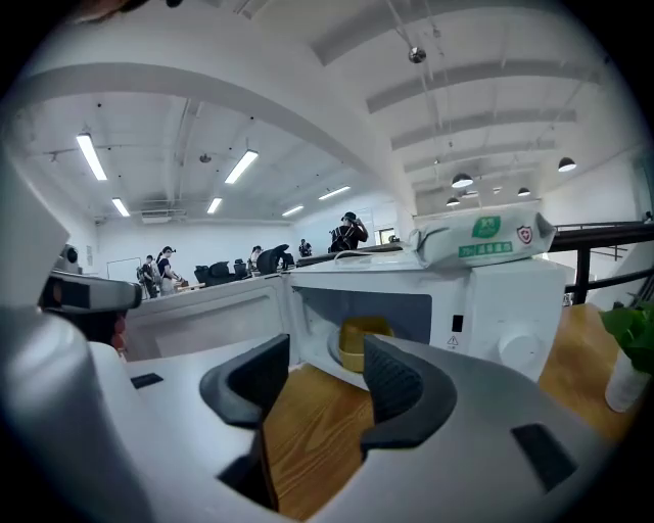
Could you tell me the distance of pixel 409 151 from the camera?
3.503 metres

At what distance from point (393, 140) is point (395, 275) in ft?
15.594

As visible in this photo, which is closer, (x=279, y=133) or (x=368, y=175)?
(x=368, y=175)

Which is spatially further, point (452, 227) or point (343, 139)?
point (343, 139)

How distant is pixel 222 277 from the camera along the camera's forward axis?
4.681ft

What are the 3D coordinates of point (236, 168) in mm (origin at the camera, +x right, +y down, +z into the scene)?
(-1685, -1724, 2445)

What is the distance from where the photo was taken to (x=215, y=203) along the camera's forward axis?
3.790 metres

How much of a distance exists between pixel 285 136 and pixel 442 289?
4.013m

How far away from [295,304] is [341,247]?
1718 mm

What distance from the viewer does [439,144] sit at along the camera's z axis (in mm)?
2991

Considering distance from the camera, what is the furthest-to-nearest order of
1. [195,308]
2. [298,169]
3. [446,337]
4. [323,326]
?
[298,169] → [323,326] → [195,308] → [446,337]

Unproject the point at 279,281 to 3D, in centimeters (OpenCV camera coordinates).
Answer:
(-10.2, 5.0, 33.2)

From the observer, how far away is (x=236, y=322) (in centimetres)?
27.0

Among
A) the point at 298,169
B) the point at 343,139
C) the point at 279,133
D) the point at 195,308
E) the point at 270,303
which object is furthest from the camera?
the point at 298,169

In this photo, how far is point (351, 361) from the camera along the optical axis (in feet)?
0.848

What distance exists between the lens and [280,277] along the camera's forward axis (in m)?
0.335

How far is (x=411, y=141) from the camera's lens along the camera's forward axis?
307.8 cm

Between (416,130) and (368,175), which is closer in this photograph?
(368,175)

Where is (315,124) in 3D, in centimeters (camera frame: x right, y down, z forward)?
(-9.3, -120.7, 112.3)

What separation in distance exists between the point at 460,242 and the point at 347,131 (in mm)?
2177

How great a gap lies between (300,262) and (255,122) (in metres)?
3.127

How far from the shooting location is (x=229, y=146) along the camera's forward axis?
267.9 centimetres

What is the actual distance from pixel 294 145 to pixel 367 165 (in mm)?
2353
